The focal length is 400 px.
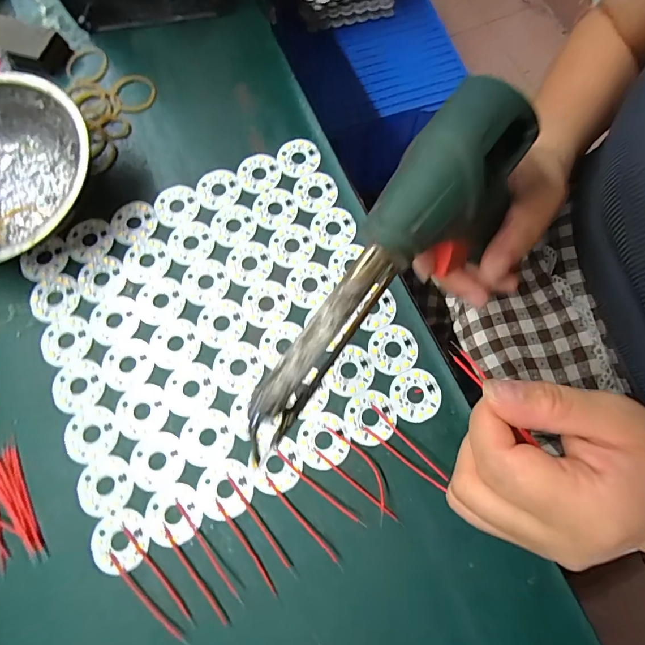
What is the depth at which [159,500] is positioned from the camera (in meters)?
0.246

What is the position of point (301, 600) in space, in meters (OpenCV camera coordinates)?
(-0.010, 0.150, 0.232)

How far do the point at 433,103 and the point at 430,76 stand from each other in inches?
2.77

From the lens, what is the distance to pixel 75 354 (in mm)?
267

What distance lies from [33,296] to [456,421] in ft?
0.928

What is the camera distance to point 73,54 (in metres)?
0.318

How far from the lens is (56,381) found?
0.264 meters

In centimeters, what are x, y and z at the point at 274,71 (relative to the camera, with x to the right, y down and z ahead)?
(-3.7, -19.7, 30.1)

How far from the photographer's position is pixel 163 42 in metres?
0.316

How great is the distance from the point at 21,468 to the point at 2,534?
1.33 inches

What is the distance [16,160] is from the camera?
29.6 centimetres

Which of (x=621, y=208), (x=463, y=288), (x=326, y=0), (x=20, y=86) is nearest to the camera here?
(x=463, y=288)

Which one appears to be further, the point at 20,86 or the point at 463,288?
the point at 20,86

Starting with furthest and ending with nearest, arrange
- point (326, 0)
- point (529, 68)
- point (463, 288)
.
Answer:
point (529, 68), point (326, 0), point (463, 288)

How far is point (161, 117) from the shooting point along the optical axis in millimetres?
308

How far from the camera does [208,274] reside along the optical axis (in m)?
0.272

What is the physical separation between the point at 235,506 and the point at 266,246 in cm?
15.9

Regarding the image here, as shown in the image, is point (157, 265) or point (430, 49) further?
point (430, 49)

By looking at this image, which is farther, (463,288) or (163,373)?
(163,373)

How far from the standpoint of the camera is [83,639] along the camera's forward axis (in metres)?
0.236

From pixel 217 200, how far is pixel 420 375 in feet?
0.602

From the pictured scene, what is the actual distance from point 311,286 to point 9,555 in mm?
224

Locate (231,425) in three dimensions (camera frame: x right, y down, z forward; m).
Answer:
(-0.053, 0.060, 0.251)
